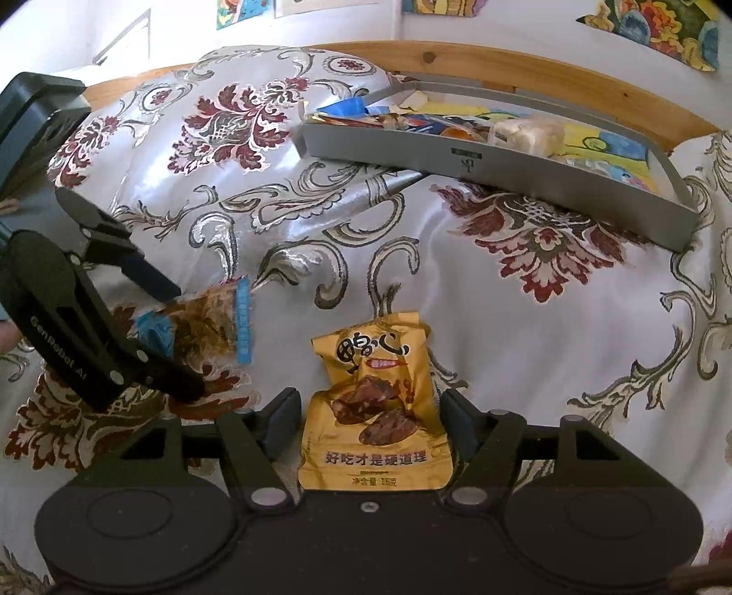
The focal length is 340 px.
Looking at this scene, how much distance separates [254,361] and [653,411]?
21.9cm

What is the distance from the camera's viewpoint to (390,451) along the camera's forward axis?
4.90 inches

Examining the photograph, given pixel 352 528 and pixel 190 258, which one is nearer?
pixel 352 528

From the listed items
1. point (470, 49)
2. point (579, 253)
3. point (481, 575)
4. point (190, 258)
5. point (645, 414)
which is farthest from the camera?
point (470, 49)

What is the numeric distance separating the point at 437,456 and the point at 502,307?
9.2 cm

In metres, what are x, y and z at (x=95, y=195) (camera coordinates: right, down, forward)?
(-0.318, -0.139, 0.282)

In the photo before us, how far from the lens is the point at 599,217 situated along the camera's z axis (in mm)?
197

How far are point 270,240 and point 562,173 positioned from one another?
0.21m

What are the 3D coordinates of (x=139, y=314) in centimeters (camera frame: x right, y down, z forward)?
(-17.0, 0.0, 21.1)

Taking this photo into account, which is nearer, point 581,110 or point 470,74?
point 581,110

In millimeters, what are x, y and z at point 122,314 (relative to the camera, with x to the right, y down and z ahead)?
(-185, 0, 208)

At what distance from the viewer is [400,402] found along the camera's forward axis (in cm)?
13.7

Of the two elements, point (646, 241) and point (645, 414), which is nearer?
point (645, 414)

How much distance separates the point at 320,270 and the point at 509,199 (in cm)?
14.3

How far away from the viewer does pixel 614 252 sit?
17.4cm

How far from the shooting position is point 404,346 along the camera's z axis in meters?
0.15

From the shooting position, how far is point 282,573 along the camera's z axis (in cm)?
3.8

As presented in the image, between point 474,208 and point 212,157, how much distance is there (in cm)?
27.2

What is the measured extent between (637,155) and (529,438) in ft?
1.40

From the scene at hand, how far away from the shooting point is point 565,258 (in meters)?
0.17

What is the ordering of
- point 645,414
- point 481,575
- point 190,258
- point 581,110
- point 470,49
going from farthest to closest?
point 470,49 → point 581,110 → point 190,258 → point 645,414 → point 481,575

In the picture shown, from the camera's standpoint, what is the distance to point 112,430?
13.0 centimetres

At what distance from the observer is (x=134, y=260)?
19.9 cm
